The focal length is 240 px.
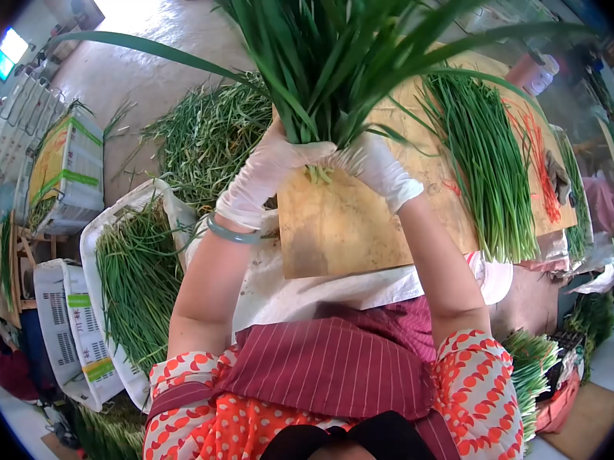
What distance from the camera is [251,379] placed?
0.18 metres

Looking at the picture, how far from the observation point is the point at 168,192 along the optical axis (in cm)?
54.0

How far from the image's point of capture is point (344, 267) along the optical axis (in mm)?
372

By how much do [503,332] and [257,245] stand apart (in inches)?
45.10

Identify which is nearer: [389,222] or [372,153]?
[372,153]

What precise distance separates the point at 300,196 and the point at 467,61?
2.224 ft

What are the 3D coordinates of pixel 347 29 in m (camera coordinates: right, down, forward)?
(0.043, -0.217, 0.182)

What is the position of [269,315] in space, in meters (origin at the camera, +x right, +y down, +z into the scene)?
(-0.065, 0.147, 0.381)

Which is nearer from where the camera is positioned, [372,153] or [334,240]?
[372,153]

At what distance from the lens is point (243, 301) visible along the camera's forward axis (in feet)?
1.32

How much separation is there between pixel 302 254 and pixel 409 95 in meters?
0.41

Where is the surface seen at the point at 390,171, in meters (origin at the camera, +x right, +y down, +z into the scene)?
(0.092, -0.065, 0.245)

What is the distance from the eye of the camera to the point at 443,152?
0.40 metres

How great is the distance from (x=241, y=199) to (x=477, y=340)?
303mm

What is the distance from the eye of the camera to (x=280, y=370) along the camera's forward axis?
0.20m

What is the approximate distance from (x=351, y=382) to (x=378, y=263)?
0.720 feet

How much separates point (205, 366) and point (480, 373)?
0.27 m

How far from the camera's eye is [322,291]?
350 millimetres

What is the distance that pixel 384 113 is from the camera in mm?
414

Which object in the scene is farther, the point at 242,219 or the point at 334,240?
the point at 334,240

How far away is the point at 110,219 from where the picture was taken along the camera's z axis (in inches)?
21.95
